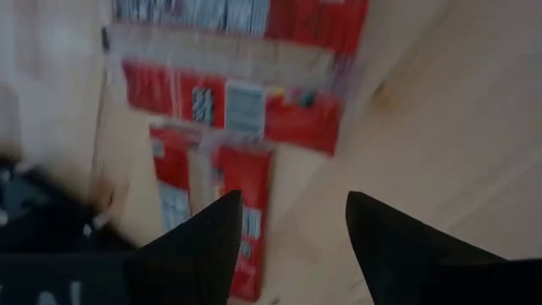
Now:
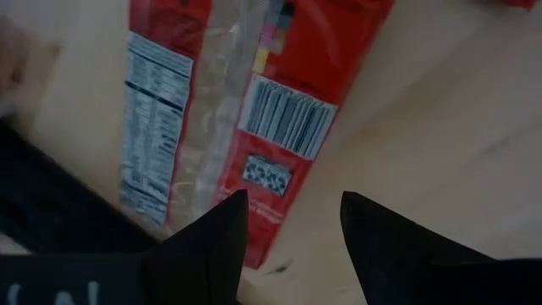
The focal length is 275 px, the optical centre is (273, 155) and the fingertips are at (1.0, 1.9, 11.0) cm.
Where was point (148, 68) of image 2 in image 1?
[169, 198]
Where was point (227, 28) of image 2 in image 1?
[198, 179]
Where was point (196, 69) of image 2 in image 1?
[189, 196]
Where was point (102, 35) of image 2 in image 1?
[146, 179]
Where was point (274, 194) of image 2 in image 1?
[245, 256]
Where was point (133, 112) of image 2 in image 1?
[168, 217]
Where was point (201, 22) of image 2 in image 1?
[186, 176]
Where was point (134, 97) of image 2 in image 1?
[166, 208]
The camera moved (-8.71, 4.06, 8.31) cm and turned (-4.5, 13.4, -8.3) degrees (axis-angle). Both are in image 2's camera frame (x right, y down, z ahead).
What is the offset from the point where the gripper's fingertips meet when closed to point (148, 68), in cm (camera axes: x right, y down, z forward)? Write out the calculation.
Match in image 1: (169, 198)
Lens distortion: small
With the camera's turn undone = (169, 198) rotated by (4.5, -13.4, 8.3) degrees = (84, 158)
Disparity in y = 158 - 68 = 90 px
Pixels from centre = 158 - 155 = 3 px
Depth = (focal length * move down - pixels from centre * move ahead) / disparity = (275 * 4.06 - 3 * 8.31) / 90 = (1116.5 - 24.93) / 90 = 1091.57 / 90 = 12.1 cm
Right of the camera = (x - centre x) * depth / focal length = (148 - 273) * 12.1 / 275 = -5.5 cm
Down from the camera = (y - centre y) * depth / focal length = (68 - 155) * 12.1 / 275 = -3.8 cm
From the fingertips = (right, down, depth) - fingertips = (-5.5, -3.8, 12.1) - (1.0, 1.9, 11.0) = (-6.5, -5.7, 1.1) cm
If I closed now, would that point be between the fingertips? no
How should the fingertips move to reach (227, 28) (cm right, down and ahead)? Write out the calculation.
Match in image 1: (198, 179)
Lens distortion: small
With the camera's turn undone = (198, 179) rotated by (4.5, -13.4, 8.3) degrees = (122, 142)
Disparity in y = 142 - 28 = 114 px
Pixels from centre = 142 - 155 = -13 px
Depth = (focal length * move down - pixels from centre * move ahead) / disparity = (275 * 4.06 - (-13) * 8.31) / 114 = (1116.5 - (-108.03)) / 114 = 1224.53 / 114 = 10.7 cm
Right of the camera = (x - centre x) * depth / focal length = (227 - 273) * 10.7 / 275 = -1.8 cm
Down from the camera = (y - centre y) * depth / focal length = (28 - 155) * 10.7 / 275 = -4.9 cm
From the fingertips = (right, down, depth) - fingertips = (-1.8, -4.9, 10.7) - (1.0, 1.9, 11.0) = (-2.8, -6.8, -0.3) cm
If I closed now, would that point be between the fingertips? no
